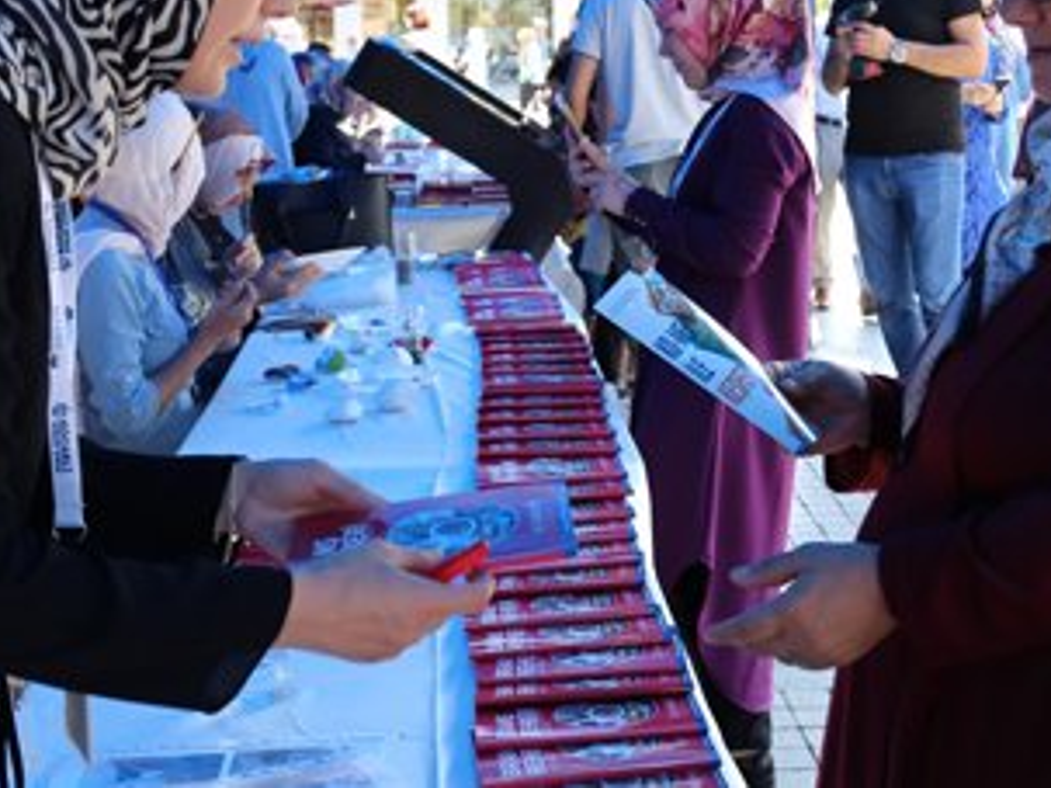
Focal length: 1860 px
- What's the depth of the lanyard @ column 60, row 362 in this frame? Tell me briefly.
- 139 cm or so.
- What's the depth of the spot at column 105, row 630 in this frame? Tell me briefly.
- 123 cm or so.
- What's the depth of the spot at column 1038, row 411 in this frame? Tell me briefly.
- 154 cm or so.
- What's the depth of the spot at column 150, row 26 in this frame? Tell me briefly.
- 136 cm or so.
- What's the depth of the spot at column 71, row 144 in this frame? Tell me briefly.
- 133 cm or so.
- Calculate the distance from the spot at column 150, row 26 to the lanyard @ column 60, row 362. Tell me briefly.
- Close to 26 cm.
